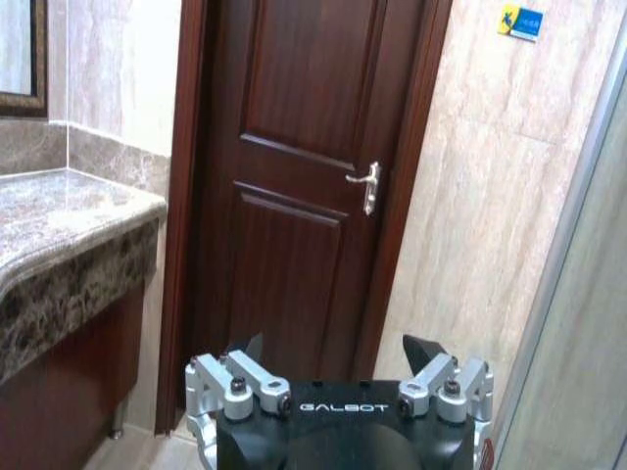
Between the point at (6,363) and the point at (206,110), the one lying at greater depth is the point at (206,110).
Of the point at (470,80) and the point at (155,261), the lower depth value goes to the point at (470,80).
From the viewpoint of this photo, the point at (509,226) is 1062 mm away.
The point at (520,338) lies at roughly 1120 mm from the camera.
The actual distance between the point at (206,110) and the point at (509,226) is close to 1073 mm.
